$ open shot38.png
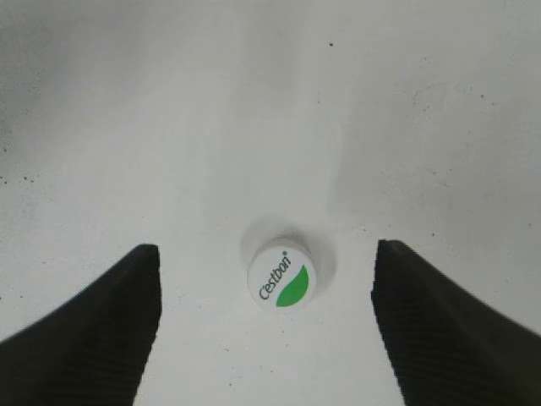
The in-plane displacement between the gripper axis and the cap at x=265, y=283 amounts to 0.0 cm to the left and 3.7 cm down.
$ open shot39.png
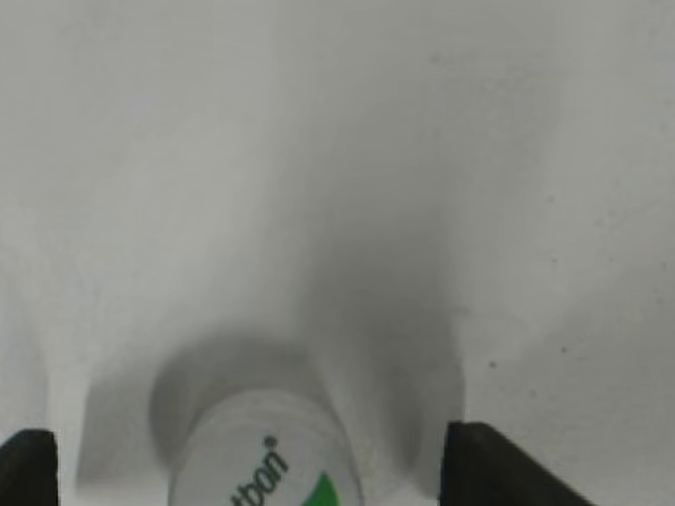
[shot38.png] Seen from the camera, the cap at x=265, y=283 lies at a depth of 17.6 cm.
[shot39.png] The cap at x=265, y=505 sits 1.5 cm from the gripper's fingertips.
